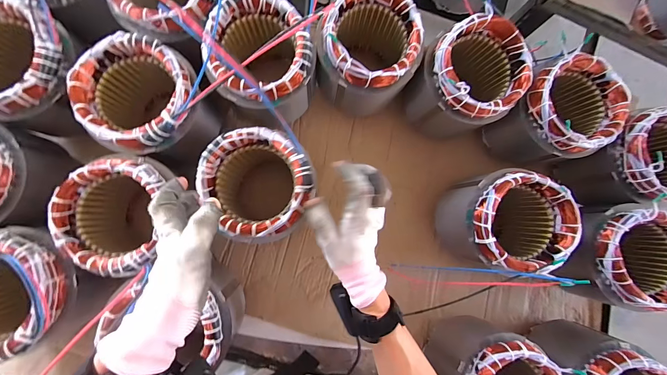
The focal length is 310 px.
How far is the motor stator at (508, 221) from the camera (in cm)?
49.4
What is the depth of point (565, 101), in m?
0.459
